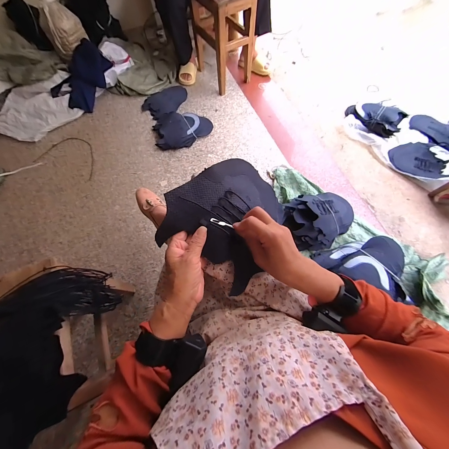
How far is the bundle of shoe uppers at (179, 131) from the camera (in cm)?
114.0
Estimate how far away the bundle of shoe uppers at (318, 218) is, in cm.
89.0
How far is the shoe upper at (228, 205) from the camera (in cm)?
38.3
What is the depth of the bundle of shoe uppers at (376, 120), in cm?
119.3
